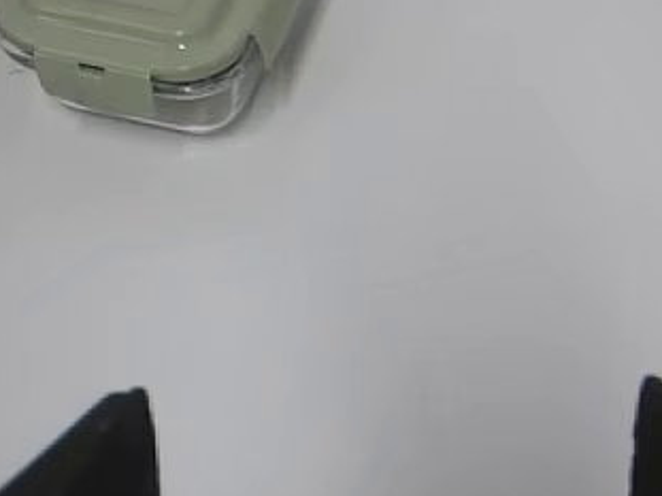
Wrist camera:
Operator: Camera-to-point at x=11, y=394 range, in mm? Leave out the unit.
Robot: 385
Operator: Find the distance between the point at x=475, y=147 and the point at x=254, y=56. Give it in mm. Leave out the unit.
Robot: 100
Operator: Depth of the point at x=499, y=86 from the viewer, in mm? Leave out the unit.
Robot: 458
Operator: How far from the camera would you say the point at x=254, y=56 is, in mm? Leave out the unit.
Robot: 419
